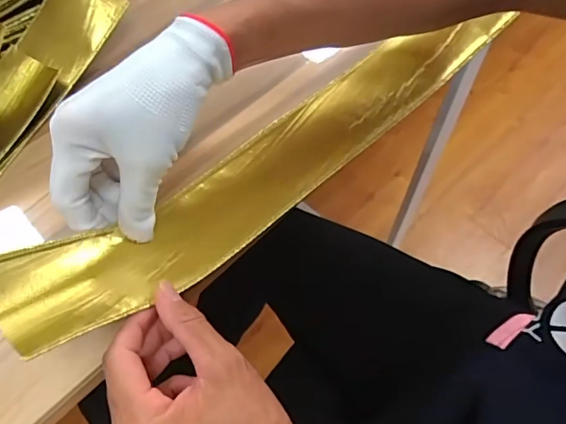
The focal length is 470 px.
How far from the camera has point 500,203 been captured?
4.393 feet

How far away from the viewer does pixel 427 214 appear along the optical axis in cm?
130.8

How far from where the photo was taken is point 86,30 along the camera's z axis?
0.355 m

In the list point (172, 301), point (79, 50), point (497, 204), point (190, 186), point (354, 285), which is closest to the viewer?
point (172, 301)

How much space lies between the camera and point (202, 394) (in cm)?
22.1

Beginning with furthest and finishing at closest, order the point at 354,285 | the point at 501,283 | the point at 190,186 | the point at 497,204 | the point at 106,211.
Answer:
the point at 497,204
the point at 501,283
the point at 354,285
the point at 190,186
the point at 106,211

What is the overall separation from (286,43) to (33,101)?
0.198 m

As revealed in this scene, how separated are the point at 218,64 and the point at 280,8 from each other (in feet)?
0.161

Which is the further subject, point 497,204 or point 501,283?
point 497,204

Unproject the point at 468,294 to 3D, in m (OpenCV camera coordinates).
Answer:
(0.183, 0.083, 0.512)

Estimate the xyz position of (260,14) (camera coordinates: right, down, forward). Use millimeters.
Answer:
(-13, -113, 263)

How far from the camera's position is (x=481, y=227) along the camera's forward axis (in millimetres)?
1287

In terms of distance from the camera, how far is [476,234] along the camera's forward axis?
1.271m

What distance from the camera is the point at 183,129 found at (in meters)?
0.257

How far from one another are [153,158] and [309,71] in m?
0.180

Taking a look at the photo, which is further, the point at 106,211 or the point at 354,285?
the point at 354,285

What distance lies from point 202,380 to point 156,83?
154 millimetres

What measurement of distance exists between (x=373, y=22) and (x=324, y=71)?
8.6 centimetres

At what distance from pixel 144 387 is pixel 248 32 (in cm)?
19.8

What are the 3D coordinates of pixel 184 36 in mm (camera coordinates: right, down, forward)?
(-54, -97, 249)

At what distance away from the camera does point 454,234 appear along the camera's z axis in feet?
4.146

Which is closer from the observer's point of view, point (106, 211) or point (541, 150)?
point (106, 211)

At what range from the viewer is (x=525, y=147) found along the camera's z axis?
1.411 m
